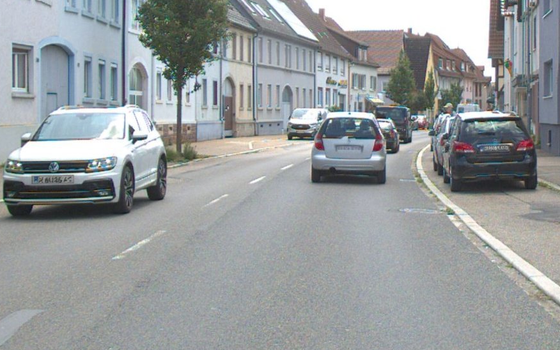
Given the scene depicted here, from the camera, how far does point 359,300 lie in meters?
8.83

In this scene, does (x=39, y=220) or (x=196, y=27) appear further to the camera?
(x=196, y=27)

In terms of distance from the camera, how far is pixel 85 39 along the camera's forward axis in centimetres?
3628

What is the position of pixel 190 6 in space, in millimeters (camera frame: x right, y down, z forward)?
(-3298, -5891, 37994)

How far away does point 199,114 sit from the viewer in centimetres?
5586

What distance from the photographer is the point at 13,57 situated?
29888 mm

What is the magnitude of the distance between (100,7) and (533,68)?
18.1 metres

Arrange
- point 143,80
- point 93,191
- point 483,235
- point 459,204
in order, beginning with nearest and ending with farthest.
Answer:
point 483,235, point 93,191, point 459,204, point 143,80

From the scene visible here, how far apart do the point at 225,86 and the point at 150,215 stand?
4694cm

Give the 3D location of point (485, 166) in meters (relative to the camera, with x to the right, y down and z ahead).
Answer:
(4.08, -0.15, 20.29)

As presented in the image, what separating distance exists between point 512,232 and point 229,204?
5.59 meters

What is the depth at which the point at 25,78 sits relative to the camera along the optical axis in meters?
31.4

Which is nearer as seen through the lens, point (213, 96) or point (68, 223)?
point (68, 223)

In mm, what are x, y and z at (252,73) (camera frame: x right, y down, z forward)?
(-1859, -6434, 68878)

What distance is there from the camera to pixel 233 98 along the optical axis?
6427 cm

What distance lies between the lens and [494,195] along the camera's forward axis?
19.7 m

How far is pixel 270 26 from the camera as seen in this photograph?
72766 mm

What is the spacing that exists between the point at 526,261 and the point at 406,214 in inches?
207

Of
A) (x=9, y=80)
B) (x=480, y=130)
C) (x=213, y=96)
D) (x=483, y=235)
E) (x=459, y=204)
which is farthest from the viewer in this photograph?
(x=213, y=96)

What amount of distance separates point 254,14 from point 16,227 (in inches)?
2279

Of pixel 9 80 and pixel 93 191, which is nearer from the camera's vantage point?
pixel 93 191

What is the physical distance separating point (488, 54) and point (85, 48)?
40307mm

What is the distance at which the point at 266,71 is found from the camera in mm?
73022
